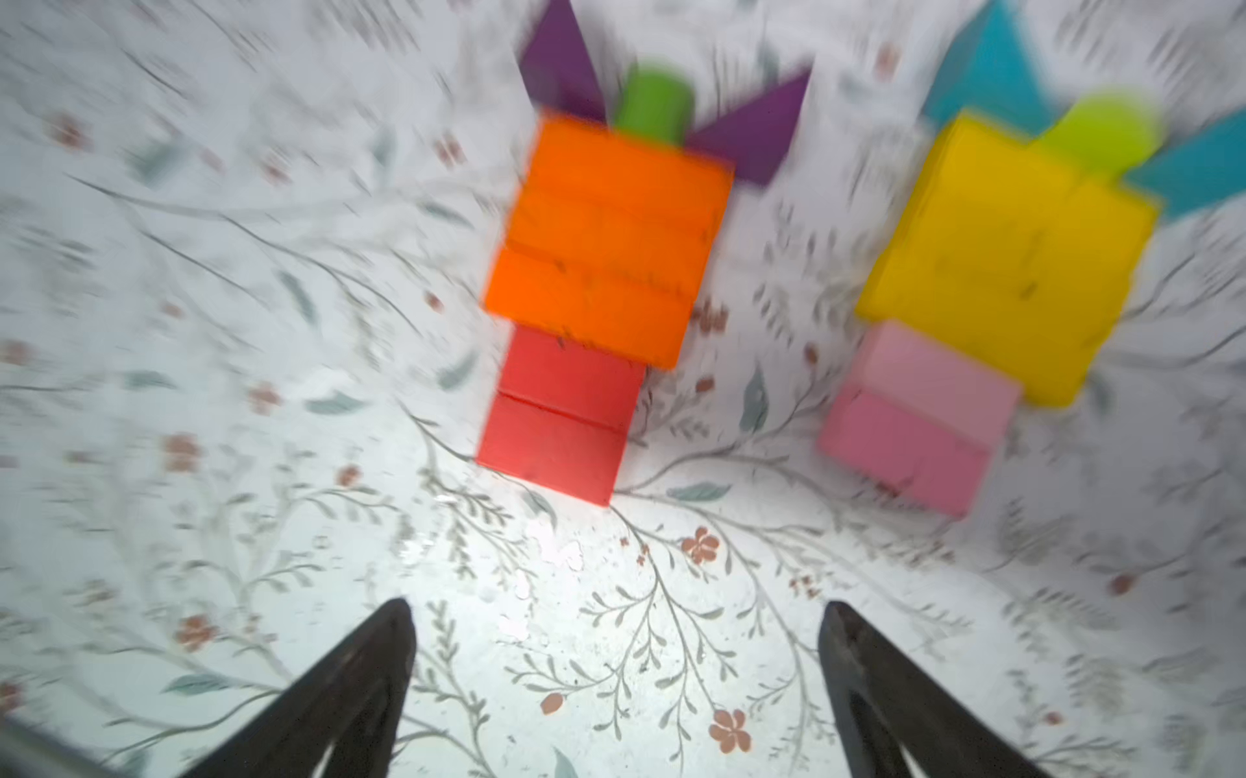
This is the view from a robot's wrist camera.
Query: is the green cylinder near 655,100 over 2 cm wide
Result: yes
Query: From this vantage point, how far off is the green cylinder near 655,100?
Result: ~19.2 cm
Query: Tell me the distance between the camera and the lime cylinder near 1104,131.
Result: ~17.0 cm
Query: need distance the lime cylinder near 1104,131 to the green cylinder near 655,100
Result: ~17.7 cm
